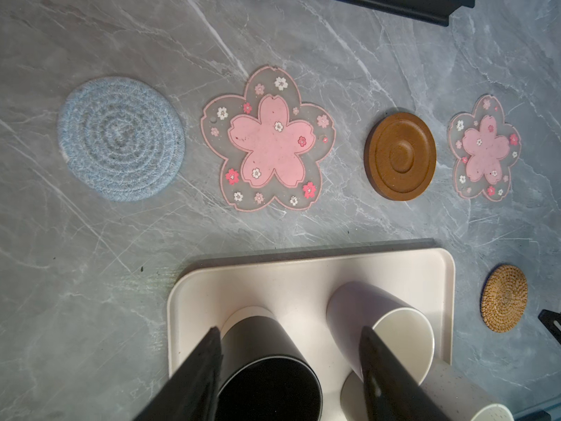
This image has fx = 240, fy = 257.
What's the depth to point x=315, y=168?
29 cm
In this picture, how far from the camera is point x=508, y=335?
39 cm
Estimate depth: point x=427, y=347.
24 cm
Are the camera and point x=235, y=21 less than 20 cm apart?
No
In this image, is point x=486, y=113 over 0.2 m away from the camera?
Yes
